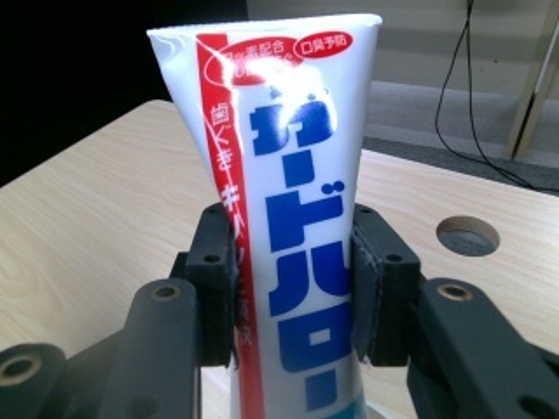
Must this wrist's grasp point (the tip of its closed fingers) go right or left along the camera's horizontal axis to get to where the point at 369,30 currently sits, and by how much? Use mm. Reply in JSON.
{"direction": "right", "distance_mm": 18}

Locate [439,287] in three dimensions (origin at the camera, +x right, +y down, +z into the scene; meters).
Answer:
(0.030, 0.015, 0.075)

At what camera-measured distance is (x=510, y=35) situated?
1.274m

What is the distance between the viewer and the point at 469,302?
0.230 ft

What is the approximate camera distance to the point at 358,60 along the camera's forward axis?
0.083 metres

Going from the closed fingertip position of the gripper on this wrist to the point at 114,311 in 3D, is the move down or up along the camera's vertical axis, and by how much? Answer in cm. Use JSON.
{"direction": "down", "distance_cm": 8.3}

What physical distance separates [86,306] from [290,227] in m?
0.319

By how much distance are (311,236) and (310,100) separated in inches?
1.18

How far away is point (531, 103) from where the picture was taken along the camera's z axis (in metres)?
1.367

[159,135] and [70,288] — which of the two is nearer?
[70,288]

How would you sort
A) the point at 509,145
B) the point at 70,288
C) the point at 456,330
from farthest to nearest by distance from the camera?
the point at 509,145 → the point at 70,288 → the point at 456,330

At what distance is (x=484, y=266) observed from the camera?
320 mm

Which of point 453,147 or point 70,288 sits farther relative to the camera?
point 453,147

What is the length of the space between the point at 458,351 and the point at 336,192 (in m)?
0.040

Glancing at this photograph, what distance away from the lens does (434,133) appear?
64.15 inches

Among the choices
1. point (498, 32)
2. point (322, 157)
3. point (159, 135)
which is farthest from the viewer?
point (498, 32)

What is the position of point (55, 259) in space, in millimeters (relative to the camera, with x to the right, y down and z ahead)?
(-241, 53, 388)

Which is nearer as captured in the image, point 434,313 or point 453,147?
point 434,313

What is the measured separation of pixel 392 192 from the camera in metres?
0.403

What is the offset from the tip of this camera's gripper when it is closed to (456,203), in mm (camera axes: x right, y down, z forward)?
(170, -14, 267)

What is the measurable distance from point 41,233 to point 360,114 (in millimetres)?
453

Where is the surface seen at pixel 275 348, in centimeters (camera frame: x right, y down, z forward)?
(-0.1, 3.3, 9.1)

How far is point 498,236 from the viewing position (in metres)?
0.344

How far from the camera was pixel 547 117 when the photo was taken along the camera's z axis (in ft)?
4.573

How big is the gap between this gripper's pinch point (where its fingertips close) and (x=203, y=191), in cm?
34.7

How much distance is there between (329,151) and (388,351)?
0.045 metres
